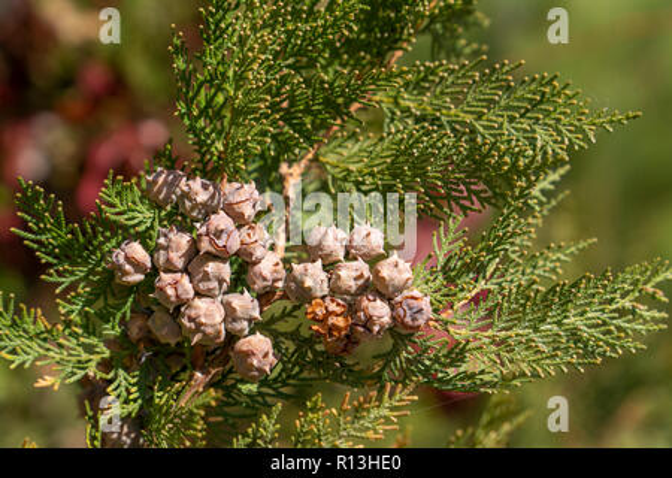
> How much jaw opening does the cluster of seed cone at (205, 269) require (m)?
~0.043 m
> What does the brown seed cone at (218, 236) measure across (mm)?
~12 mm
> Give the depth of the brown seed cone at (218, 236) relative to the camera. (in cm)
~26.7 cm
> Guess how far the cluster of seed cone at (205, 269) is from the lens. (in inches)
~10.6 in
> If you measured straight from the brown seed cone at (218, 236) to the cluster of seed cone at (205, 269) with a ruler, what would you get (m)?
~0.010 m
